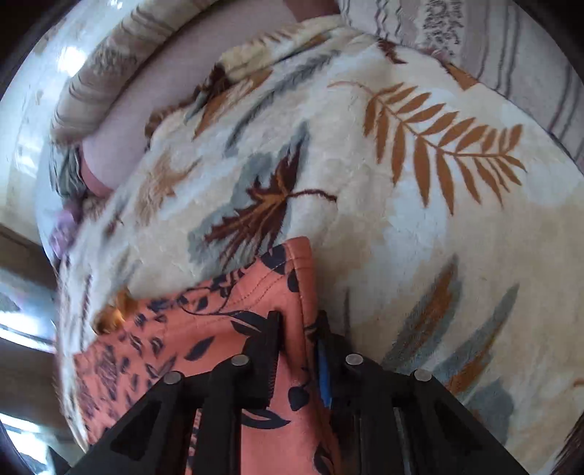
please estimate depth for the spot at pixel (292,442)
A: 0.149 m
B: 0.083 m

B

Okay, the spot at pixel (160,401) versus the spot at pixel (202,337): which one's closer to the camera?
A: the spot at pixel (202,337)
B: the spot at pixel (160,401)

B

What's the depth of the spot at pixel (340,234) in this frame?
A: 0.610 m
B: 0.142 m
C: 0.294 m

B

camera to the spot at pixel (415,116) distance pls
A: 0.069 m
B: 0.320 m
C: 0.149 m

C

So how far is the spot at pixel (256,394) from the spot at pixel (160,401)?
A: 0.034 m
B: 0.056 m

A

